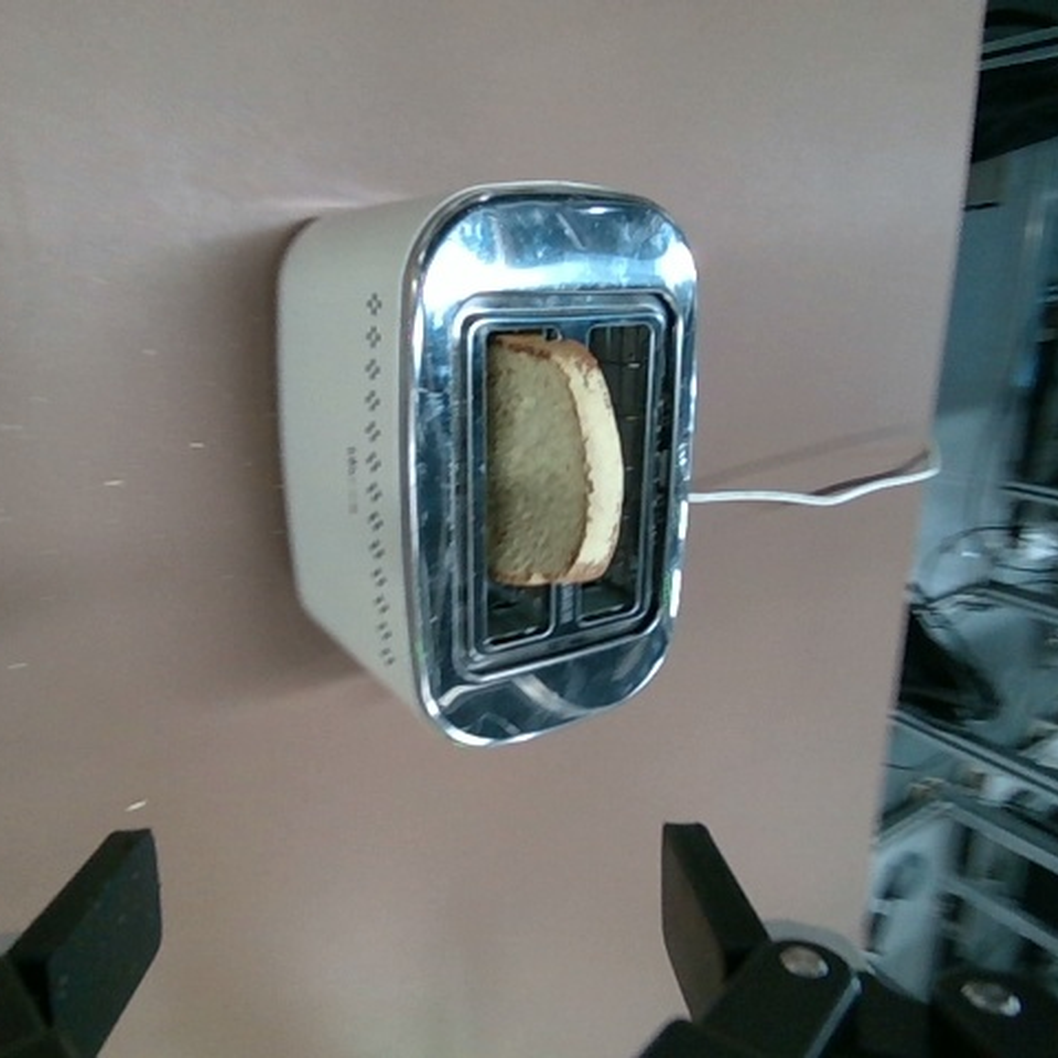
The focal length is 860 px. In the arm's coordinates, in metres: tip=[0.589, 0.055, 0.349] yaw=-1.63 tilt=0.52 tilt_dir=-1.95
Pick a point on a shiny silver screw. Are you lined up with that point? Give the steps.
Shiny silver screw: pixel (988, 997)
Going straight down, the gripper lands at: (135, 494)
Gap right in the picture: about 0.030 m
Gap up in the picture: about 0.026 m (measured parallel to the ground, though from here the point appears below the landing spot)
Picture right, in the arm's axes = (cos(yaw), sin(yaw)) = (cos(-1.63), sin(-1.63)) = (-0.059, -0.998)
Picture up, in the arm's axes = (-sin(yaw), cos(yaw)) = (0.998, -0.059)
Move = gap right * picture right + gap up * picture up = 0.030 * (-0.059, -0.998) + 0.026 * (0.998, -0.059) = (0.024, -0.031) m
Goal = tip + move = (0.589, 0.055) + (0.024, -0.031) = (0.613, 0.024) m
Distance to move = sqrt(0.024^2 + (-0.031)^2) = 0.039 m
Lined up (within 0.02 m)? 0.039 >= 0.02, so no
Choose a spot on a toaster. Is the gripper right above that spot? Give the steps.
Toaster: pixel (397, 292)
Going straight down, the gripper lands at: (135, 494)
Gap right in the picture: about 0.083 m
Gap up in the picture: about 0.103 m
Picture right, in the arm's axes = (cos(yaw), sin(yaw)) = (cos(-1.63), sin(-1.63)) = (-0.059, -0.998)
Picture up, in the arm's axes = (-sin(yaw), cos(yaw)) = (0.998, -0.059)
Move = gap right * picture right + gap up * picture up = 0.083 * (-0.059, -0.998) + 0.103 * (0.998, -0.059) = (0.098, -0.089) m
Goal = tip + move = (0.589, 0.055) + (0.098, -0.089) = (0.687, -0.034) m
Distance to move = sqrt(0.098^2 + (-0.089)^2) = 0.132 m
Lined up (within 0.02 m)? 0.132 >= 0.02, so no
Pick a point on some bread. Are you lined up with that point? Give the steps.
Bread: pixel (554, 435)
Going straight down, the gripper lands at: (135, 494)
Gap right in the picture: about 0.136 m
Gap up in the picture: about 0.047 m
Picture right, in the arm's axes = (cos(yaw), sin(yaw)) = (cos(-1.63), sin(-1.63)) = (-0.059, -0.998)
Picture up, in the arm's axes = (-sin(yaw), cos(yaw)) = (0.998, -0.059)
Move = gap right * picture right + gap up * picture up = 0.136 * (-0.059, -0.998) + 0.047 * (0.998, -0.059) = (0.039, -0.139) m
Goal = tip + move = (0.589, 0.055) + (0.039, -0.139) = (0.628, -0.084) m
Distance to move = sqrt(0.039^2 + (-0.139)^2) = 0.144 m
Lined up (within 0.02 m)? 0.144 >= 0.02, so no
